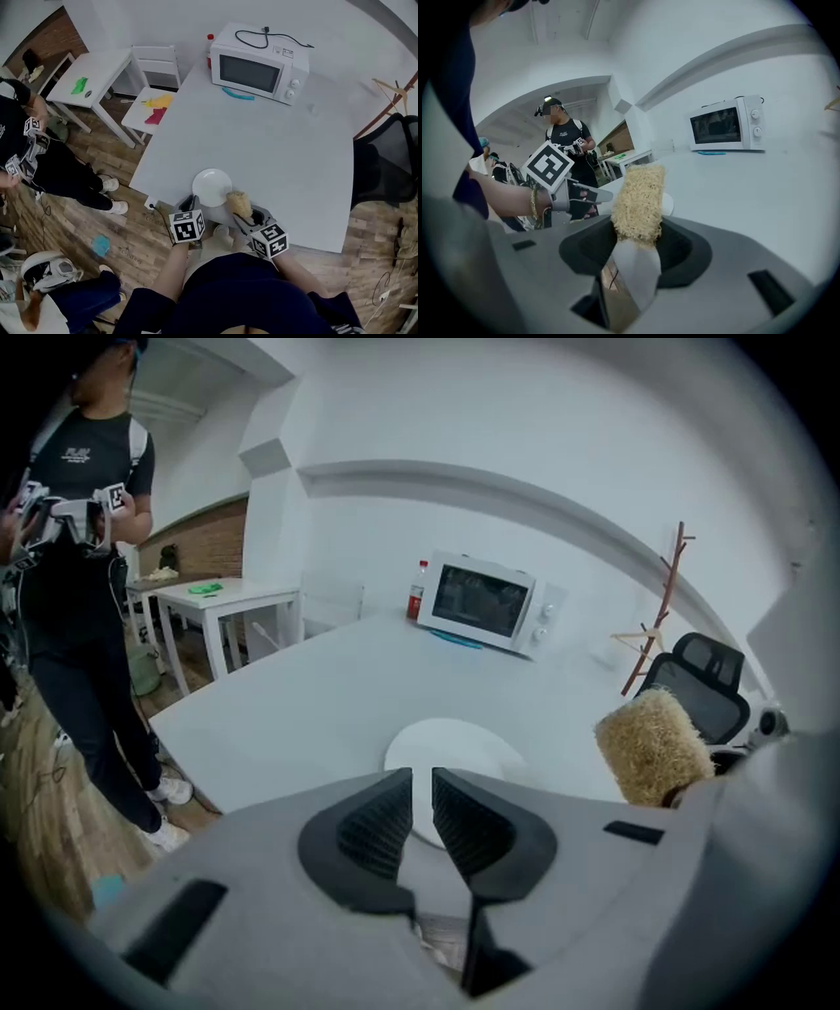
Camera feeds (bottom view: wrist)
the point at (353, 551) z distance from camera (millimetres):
1027
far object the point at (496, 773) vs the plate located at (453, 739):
plate located at (453, 739)
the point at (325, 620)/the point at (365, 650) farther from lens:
point at (325, 620)
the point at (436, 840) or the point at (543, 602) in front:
point at (436, 840)
